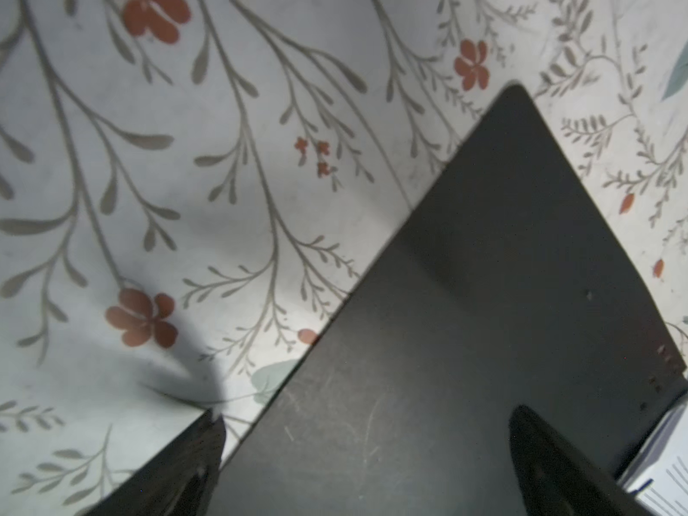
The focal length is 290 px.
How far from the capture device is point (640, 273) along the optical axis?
0.146 meters

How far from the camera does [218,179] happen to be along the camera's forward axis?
0.084 meters

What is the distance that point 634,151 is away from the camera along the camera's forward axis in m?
0.121

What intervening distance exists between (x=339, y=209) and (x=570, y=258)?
11.0 centimetres

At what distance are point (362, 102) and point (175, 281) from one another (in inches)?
2.94

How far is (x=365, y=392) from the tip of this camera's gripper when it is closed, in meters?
0.026

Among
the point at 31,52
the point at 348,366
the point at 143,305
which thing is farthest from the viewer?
the point at 348,366

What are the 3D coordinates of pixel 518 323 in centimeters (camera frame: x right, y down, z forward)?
(8.0, 2.8, 12.6)

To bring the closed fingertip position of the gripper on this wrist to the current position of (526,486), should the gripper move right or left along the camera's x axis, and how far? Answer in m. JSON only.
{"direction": "right", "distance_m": 0.047}

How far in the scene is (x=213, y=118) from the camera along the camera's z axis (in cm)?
8.0

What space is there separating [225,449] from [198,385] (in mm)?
28

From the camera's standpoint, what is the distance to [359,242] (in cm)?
10.0

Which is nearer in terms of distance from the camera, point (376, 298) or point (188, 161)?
point (188, 161)

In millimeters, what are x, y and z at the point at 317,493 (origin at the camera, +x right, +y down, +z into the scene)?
(-11, 97, 129)

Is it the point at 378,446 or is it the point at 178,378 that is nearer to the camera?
the point at 178,378

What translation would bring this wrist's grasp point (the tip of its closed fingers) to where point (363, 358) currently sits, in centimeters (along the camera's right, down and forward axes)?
(0.1, -1.4, 2.1)

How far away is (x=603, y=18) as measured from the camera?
0.323 ft

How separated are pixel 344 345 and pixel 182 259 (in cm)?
6.0

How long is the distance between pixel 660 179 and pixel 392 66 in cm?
14.9

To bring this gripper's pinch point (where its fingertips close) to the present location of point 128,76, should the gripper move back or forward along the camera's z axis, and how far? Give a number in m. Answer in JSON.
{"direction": "back", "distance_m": 0.021}

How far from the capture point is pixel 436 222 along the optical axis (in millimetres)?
104

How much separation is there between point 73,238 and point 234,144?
0.152ft

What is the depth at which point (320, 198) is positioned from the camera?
0.093 m

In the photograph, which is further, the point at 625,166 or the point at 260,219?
the point at 625,166

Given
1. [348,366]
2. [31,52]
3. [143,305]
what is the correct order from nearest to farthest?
[31,52] < [143,305] < [348,366]

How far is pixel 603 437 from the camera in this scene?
17.4cm

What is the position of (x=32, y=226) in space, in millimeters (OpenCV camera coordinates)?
(-76, -7, 77)
